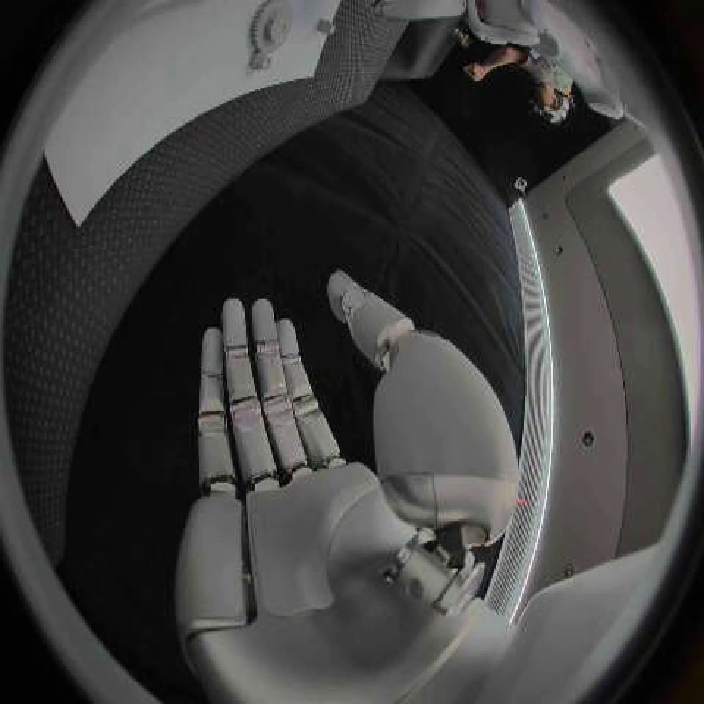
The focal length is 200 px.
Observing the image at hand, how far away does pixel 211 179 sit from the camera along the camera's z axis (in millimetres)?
207

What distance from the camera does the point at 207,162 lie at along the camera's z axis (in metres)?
0.178
